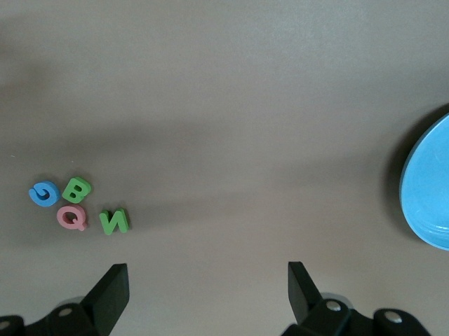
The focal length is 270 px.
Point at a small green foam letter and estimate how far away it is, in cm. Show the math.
Location: (119, 220)
Edge pixels: (101, 223), (127, 219)
Size in the image = sqrt((127 - 101)^2 + (223 - 219)^2) = 26 px
Real size: about 3.2 cm
Depth = focal length * real size / size in the image = 270 * 3.2 / 26 = 33.2 cm
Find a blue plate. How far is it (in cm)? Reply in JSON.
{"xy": [424, 178], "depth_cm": 33.6}
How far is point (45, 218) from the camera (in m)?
0.35
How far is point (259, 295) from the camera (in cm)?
39.1
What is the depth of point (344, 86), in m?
0.30
